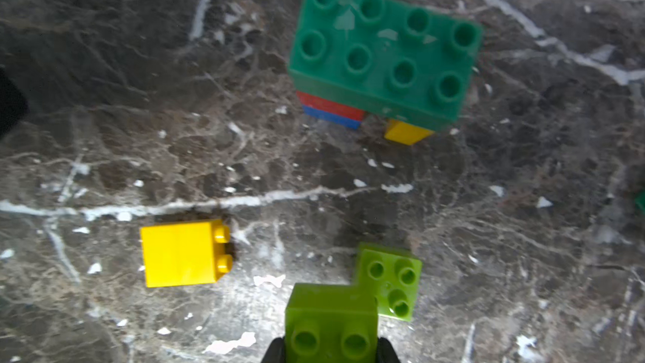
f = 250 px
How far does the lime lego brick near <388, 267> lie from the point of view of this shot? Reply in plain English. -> Relative to the camera, the lime lego brick near <388, 267> sits at a depth of 5.2 inches.
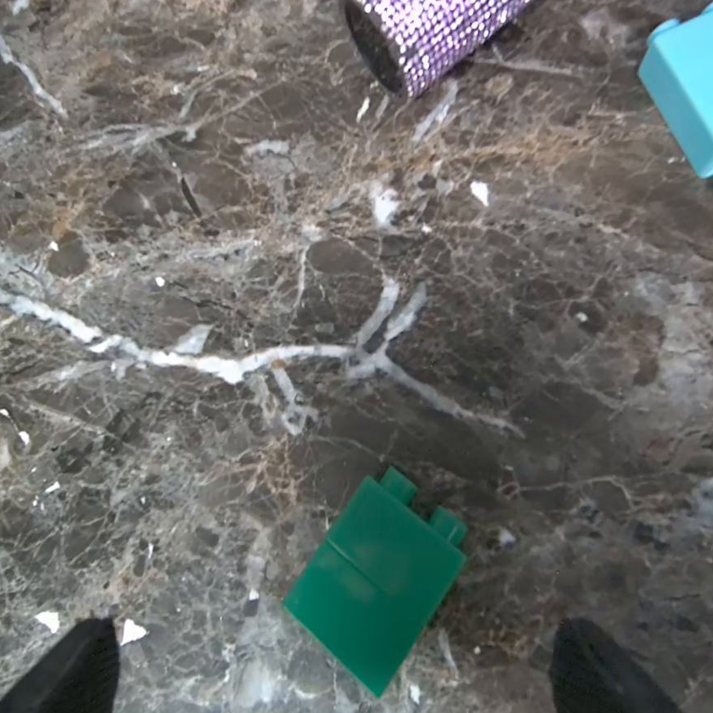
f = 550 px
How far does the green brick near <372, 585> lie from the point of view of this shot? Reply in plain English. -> Relative to the camera, the green brick near <372, 585> sits at a depth of 5.5 inches.
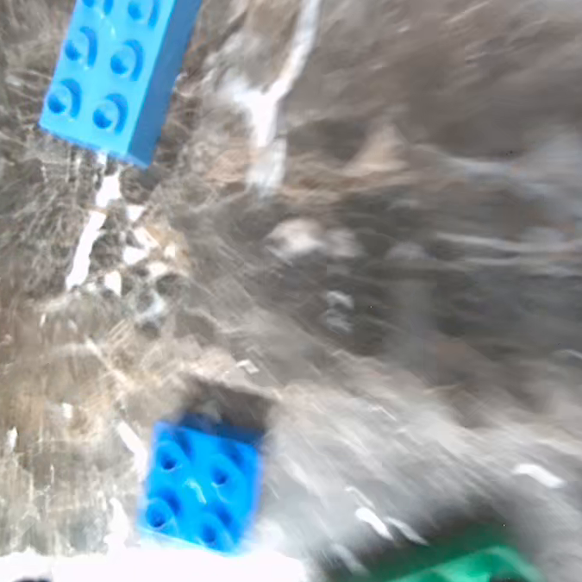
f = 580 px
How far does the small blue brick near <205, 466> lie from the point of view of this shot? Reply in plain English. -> Relative to the camera, the small blue brick near <205, 466> sits at a depth of 6.6 inches.
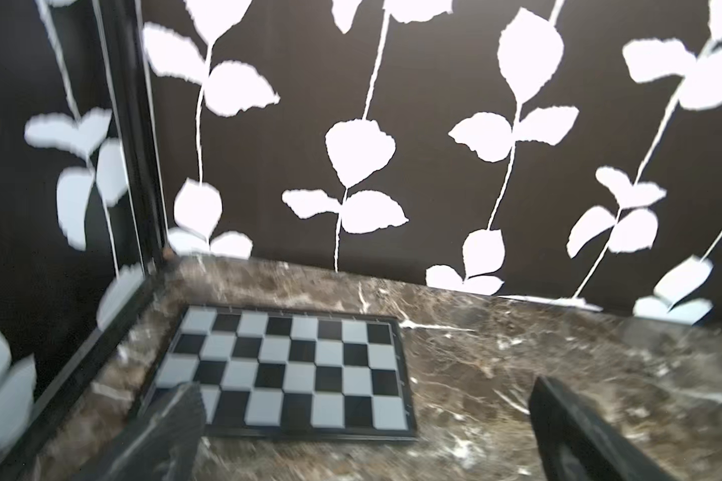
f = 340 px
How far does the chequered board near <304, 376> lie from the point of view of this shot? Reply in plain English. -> Relative to the camera, the chequered board near <304, 376> sits at a depth of 14.6 inches.
